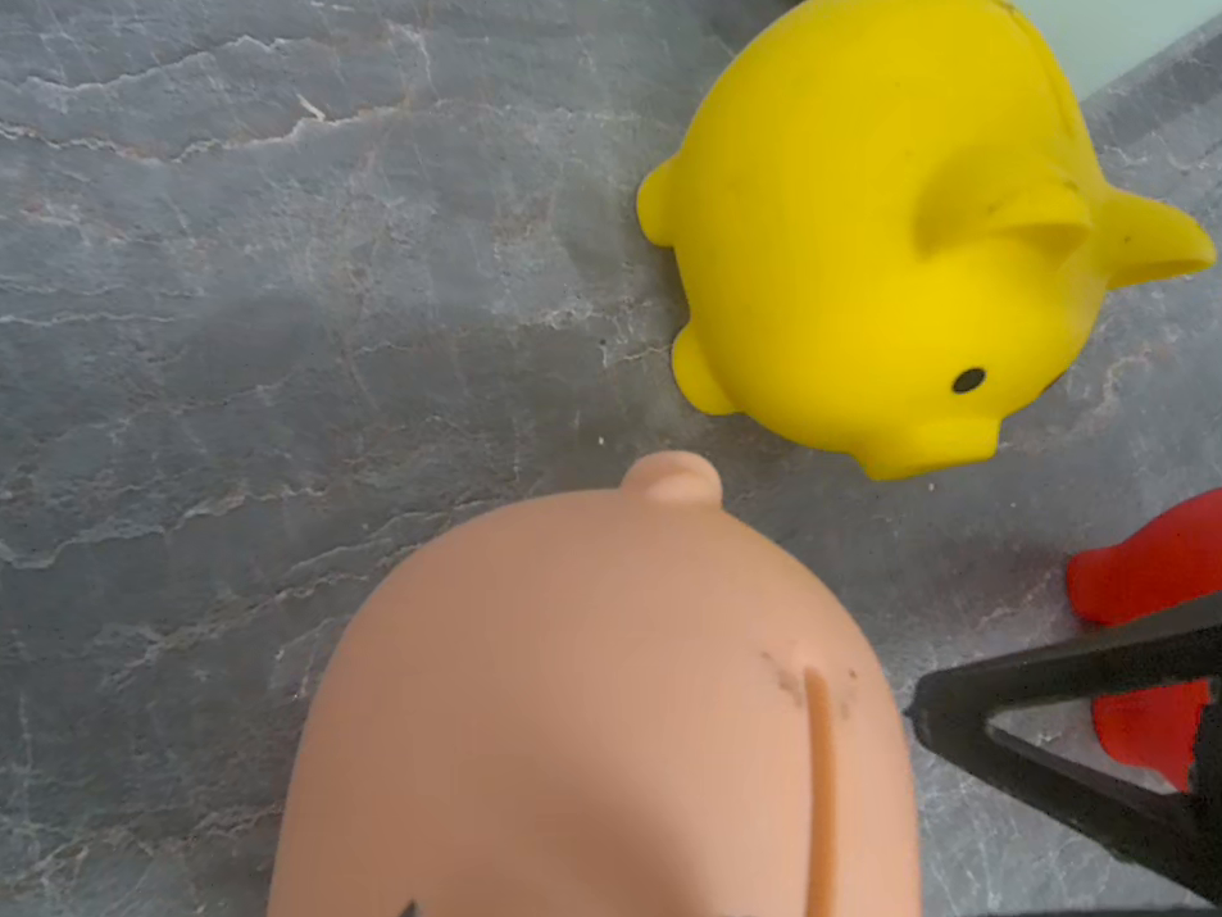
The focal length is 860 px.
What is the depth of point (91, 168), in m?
0.183
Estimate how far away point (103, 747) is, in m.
0.160
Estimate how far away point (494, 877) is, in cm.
9.8
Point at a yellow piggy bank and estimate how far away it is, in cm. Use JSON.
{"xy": [905, 240], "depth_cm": 18.4}
